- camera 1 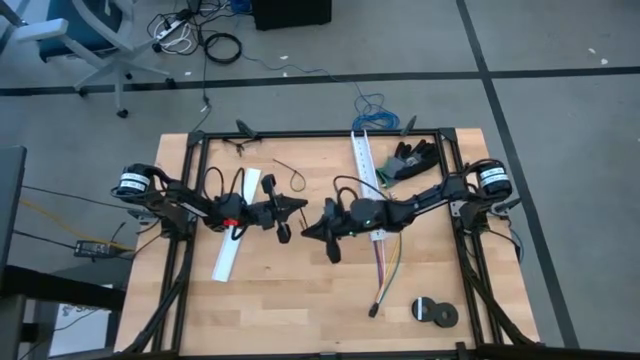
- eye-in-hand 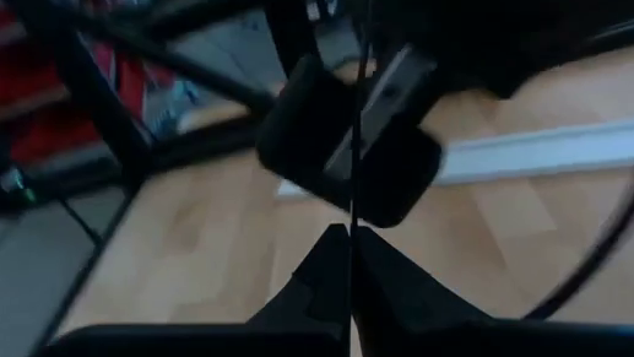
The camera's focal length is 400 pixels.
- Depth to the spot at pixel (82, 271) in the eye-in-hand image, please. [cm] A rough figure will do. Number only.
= 41
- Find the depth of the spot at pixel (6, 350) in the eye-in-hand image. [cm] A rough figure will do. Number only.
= 38
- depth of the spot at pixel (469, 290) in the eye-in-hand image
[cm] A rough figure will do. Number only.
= 27
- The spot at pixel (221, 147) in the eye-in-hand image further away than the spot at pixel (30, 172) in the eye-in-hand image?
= No.
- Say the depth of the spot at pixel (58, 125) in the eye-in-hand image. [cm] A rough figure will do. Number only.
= 197
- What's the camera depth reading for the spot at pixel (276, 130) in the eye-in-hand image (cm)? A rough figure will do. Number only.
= 14
